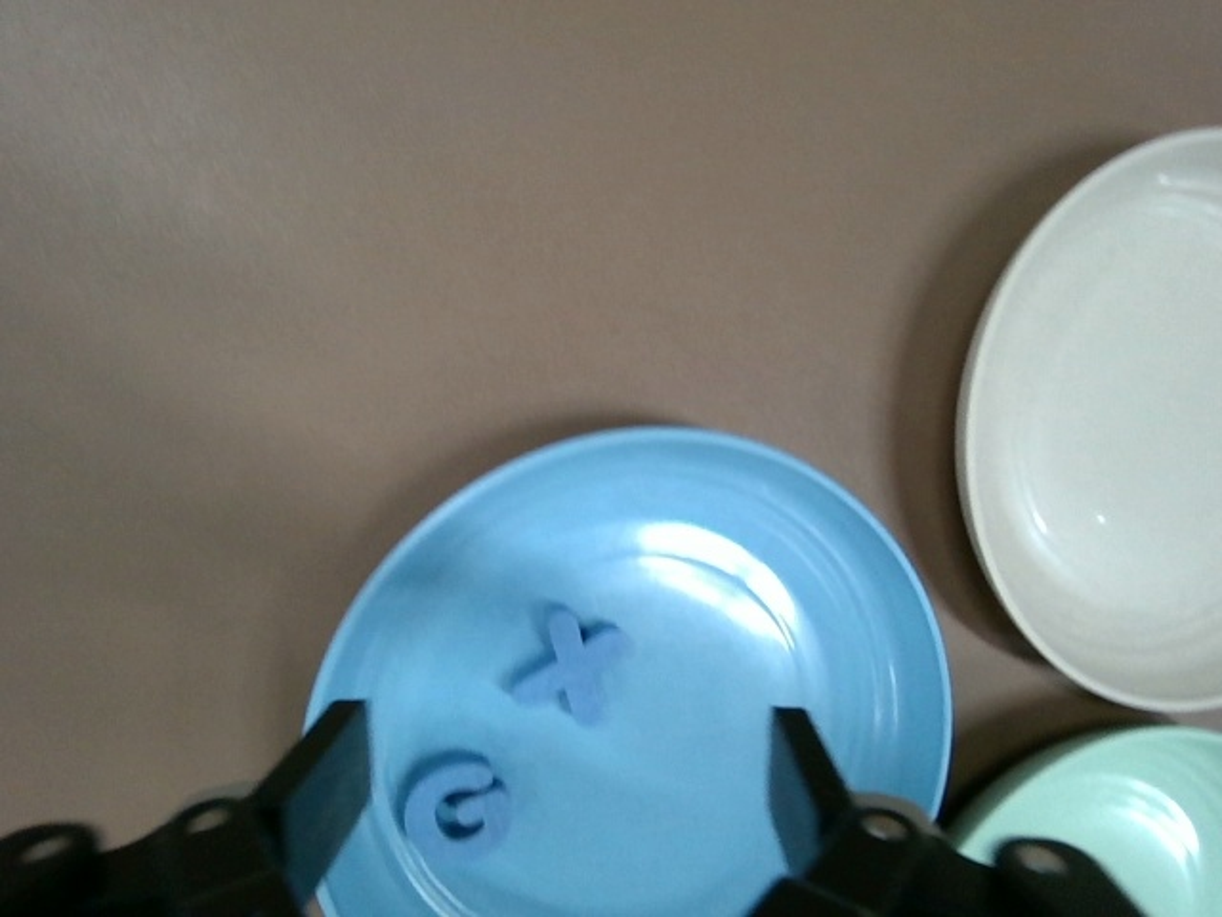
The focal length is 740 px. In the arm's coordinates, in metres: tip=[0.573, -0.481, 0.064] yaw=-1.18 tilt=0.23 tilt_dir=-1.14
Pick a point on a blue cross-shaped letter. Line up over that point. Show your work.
Blue cross-shaped letter: pixel (583, 654)
Where the gripper would land: (538, 662)
Offset right in the picture ≈ 0.013 m
Offset up in the picture ≈ 0.002 m
Picture right, in the arm's axes = (cos(yaw), sin(yaw)) = (cos(-1.18), sin(-1.18)) = (0.381, -0.925)
Picture up, in the arm's axes = (-sin(yaw), cos(yaw)) = (0.925, 0.381)
Move = offset right * picture right + offset up * picture up = 0.013 * (0.381, -0.925) + 0.002 * (0.925, 0.381) = (0.007, -0.011) m
New position = tip + move = (0.573, -0.481) + (0.007, -0.011) = (0.580, -0.492) m
Length of the move = sqrt(0.007^2 + (-0.011)^2) = 0.013 m
Lined up before moving (within 0.02 m)? 0.013 < 0.02, so yes
